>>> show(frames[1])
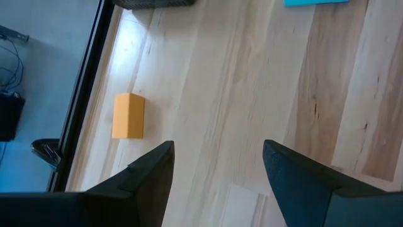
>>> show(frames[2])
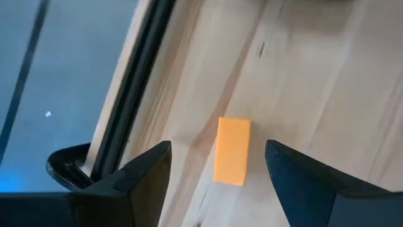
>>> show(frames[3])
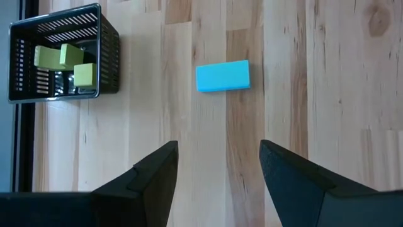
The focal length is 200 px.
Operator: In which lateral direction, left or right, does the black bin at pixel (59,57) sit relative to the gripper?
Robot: Hmm, left.
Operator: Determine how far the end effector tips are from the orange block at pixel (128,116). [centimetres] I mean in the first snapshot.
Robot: It measures 19.3 cm.
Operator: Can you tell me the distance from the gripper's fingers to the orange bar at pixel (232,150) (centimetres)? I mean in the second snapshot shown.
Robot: It measures 7.8 cm.
